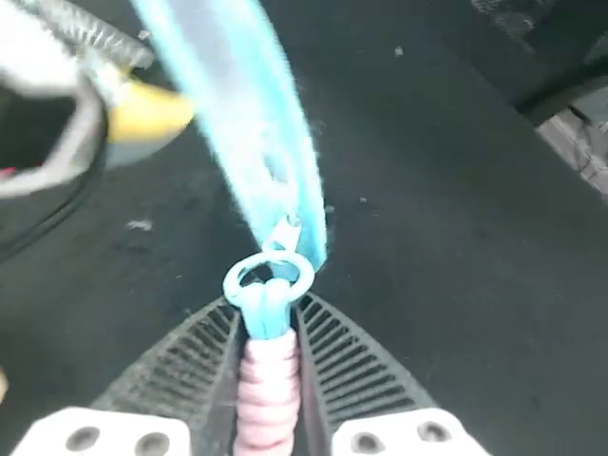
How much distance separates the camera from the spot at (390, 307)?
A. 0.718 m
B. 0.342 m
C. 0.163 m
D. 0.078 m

B

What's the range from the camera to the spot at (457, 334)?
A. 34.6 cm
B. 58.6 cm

A

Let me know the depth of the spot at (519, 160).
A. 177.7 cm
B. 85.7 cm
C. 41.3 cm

C

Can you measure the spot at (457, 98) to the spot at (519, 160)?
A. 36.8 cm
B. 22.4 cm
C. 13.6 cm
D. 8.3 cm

D

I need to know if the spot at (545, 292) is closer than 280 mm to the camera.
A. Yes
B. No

B

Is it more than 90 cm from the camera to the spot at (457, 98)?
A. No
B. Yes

A

